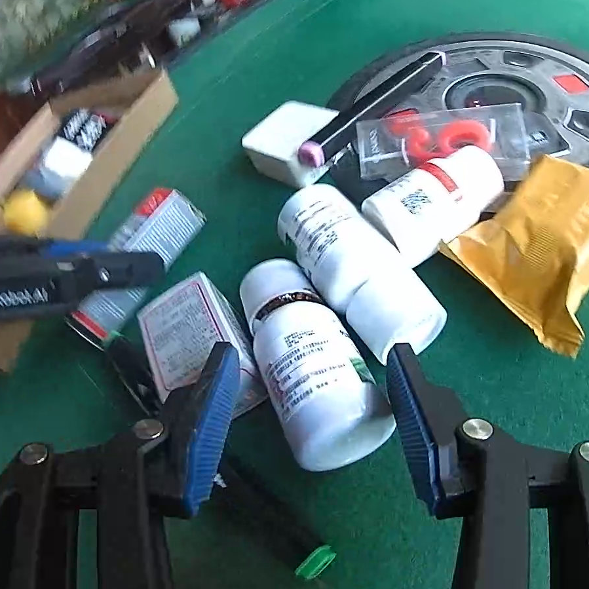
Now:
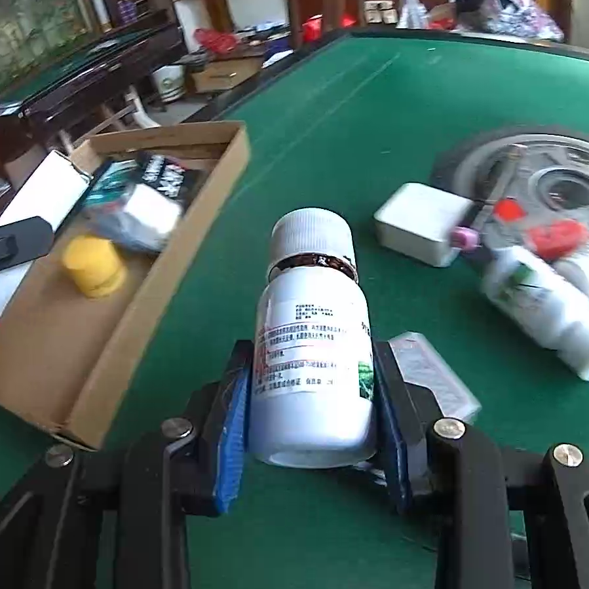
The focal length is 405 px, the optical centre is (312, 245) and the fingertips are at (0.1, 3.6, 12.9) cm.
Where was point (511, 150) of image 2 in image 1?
[430, 58]
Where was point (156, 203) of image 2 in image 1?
[71, 154]
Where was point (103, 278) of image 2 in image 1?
[35, 224]
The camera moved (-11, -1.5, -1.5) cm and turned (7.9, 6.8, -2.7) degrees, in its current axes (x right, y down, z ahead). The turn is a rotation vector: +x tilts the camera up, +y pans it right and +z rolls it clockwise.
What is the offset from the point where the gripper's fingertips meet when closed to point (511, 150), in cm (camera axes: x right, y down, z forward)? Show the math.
In image 1: (430, 58)
Lens distortion: too large to triangulate
Depth: about 29.9 cm
Right of the camera: about 16.4 cm
Down from the camera: about -7.9 cm
Offset = (right, down, depth) - fingertips = (16.4, -7.9, 29.9) - (0.1, 3.6, 12.9) = (16.3, -11.5, 17.0) cm
Would closing now pinch that exact spot? no
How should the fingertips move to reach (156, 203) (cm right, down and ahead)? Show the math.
In image 1: (71, 154)
Lens distortion: too large to triangulate
Depth: about 28.0 cm
Right of the camera: about -11.4 cm
Down from the camera: about -3.1 cm
Offset = (right, down, depth) - fingertips = (-11.4, -3.1, 28.0) - (0.1, 3.6, 12.9) = (-11.5, -6.7, 15.1) cm
Would closing now pinch that exact spot? no
